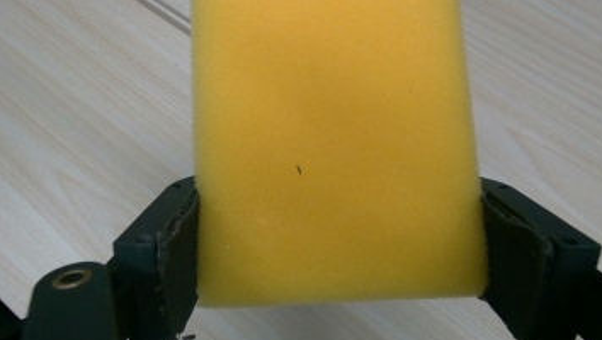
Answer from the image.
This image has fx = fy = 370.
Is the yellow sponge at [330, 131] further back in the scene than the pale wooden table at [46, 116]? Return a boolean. false
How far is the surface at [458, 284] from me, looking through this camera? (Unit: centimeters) It's roughly 8.4cm from the lens.
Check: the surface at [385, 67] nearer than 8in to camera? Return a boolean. true
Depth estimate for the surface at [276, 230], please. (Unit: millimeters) Approximately 86mm.
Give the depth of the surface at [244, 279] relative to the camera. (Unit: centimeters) Roughly 8.5cm.
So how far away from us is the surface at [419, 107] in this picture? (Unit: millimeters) 88mm or so.
